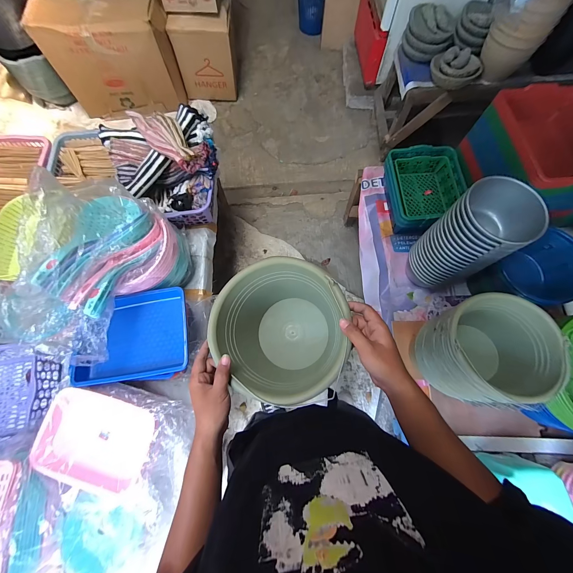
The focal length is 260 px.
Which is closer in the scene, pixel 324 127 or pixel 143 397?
pixel 143 397

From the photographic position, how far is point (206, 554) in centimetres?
26.3

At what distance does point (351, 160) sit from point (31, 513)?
206.9 centimetres

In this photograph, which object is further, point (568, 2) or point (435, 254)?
point (568, 2)

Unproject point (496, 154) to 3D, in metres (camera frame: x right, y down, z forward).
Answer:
(0.732, -0.461, 0.899)

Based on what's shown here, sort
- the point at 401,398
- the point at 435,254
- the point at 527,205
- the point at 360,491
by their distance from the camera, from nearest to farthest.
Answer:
the point at 360,491 → the point at 401,398 → the point at 527,205 → the point at 435,254

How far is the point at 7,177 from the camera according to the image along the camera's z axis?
1114 mm

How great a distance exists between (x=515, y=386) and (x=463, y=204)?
505 millimetres

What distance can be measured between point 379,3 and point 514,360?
6.254 ft

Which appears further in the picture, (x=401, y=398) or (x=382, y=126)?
(x=382, y=126)

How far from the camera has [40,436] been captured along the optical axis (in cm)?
69.6

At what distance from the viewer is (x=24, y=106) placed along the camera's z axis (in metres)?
1.69

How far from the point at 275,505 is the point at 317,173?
176.1 cm

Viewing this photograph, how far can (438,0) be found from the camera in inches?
47.03

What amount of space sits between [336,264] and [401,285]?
54.2 centimetres

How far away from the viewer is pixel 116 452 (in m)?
0.71

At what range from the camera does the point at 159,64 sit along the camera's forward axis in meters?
1.48

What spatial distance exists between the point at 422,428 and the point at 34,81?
8.296 ft

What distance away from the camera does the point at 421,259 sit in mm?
902

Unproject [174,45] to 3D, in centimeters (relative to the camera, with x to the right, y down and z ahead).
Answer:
(-64.1, -138.3, 148.1)

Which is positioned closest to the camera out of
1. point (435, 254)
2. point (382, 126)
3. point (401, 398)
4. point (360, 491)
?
point (360, 491)

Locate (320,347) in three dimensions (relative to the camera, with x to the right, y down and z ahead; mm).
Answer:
(78, 139, 588)

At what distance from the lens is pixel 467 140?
1004 mm
